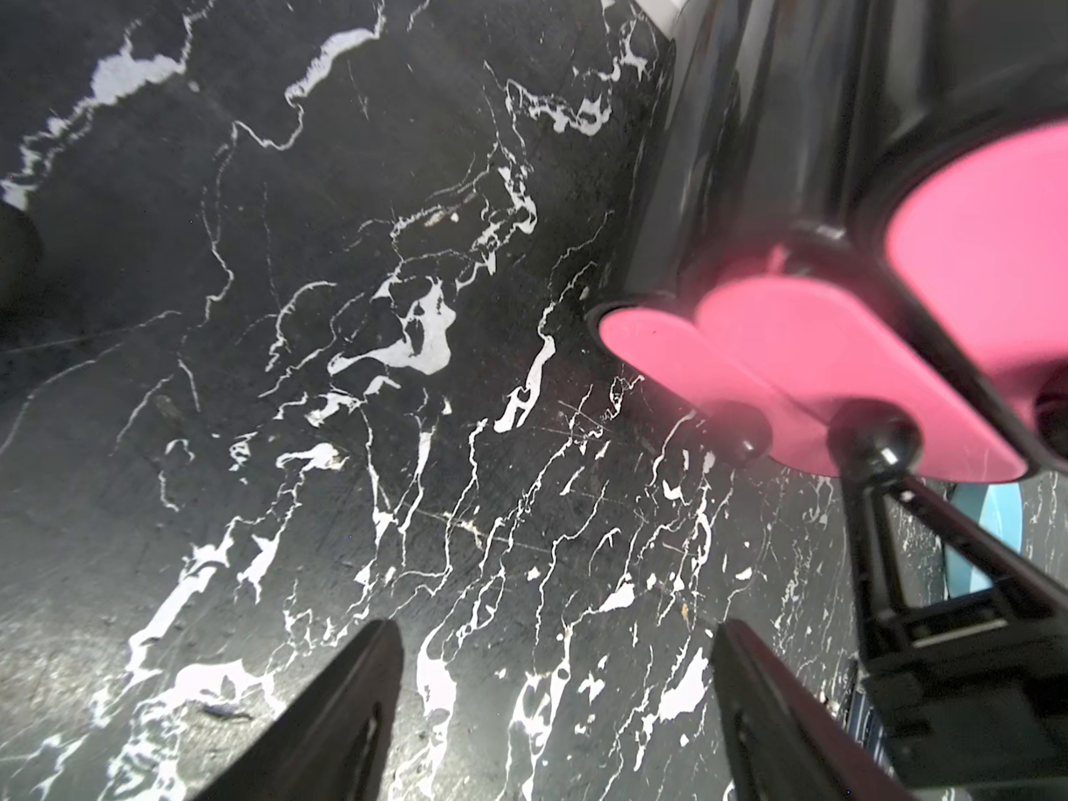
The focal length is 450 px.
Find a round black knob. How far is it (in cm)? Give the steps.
Pixel: (874, 435)
Endpoints: (874, 400), (874, 480)
Size in pixels = 480 − 400 = 80 px
Actual size ≈ 3.1 cm
Distance = focal length × actual size / size in pixels = 450 × 3.1 / 80 = 17.4 cm
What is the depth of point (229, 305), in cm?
16.3
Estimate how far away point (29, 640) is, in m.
0.14
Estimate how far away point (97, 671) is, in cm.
14.2
